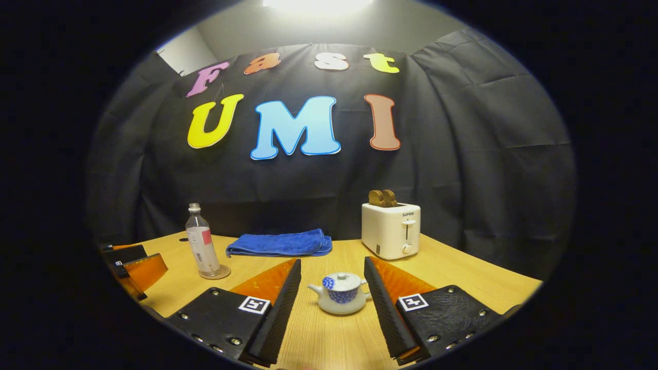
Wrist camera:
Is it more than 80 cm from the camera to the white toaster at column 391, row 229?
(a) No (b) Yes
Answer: (a)
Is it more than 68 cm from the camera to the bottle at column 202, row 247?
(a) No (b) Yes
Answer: (a)
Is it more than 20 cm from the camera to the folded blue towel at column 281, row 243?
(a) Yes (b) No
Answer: (a)
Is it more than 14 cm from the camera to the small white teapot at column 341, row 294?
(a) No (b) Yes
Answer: (b)
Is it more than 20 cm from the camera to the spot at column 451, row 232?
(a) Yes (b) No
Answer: (a)
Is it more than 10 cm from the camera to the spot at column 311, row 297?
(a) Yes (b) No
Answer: (a)
